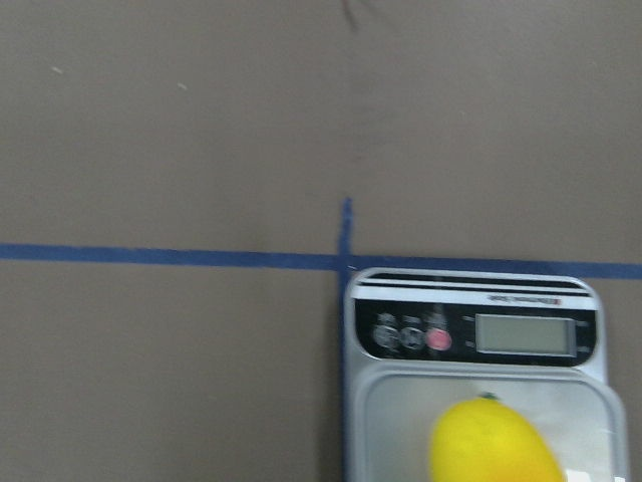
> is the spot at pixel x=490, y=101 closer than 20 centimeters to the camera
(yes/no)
no
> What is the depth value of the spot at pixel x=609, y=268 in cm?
31.3 centimeters
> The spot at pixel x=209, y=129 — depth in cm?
33.9 centimeters
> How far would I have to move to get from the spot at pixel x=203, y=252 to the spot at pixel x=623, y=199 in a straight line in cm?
29.2 centimeters
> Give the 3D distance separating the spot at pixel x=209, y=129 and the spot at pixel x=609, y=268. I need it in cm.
29.3 centimeters
